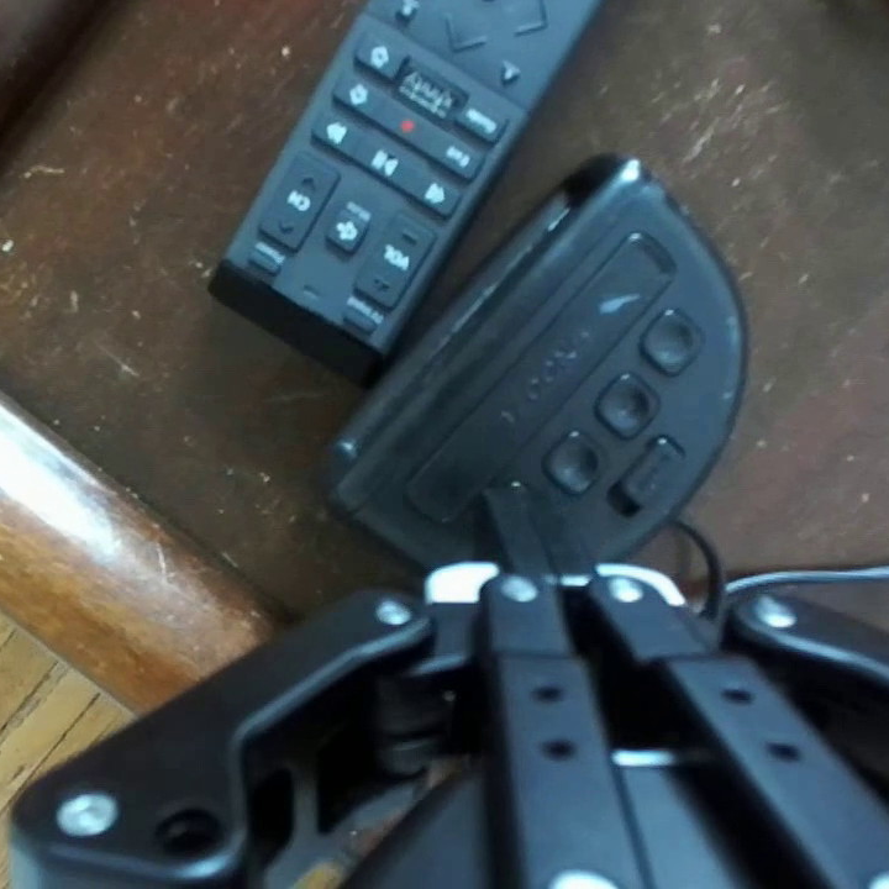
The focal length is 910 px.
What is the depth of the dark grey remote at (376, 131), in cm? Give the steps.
Actual span ≈ 4.3 cm
Endpoints: (315, 95), (484, 196)
Apparent span = √((484 - 315)² + (196 - 95)²) = 197 px
Depth = focal length · actual span / apparent span = 910 · 4.3 / 197 = 19.9 cm
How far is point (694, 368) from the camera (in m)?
0.181
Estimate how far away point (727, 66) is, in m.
0.214
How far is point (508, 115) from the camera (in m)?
0.196
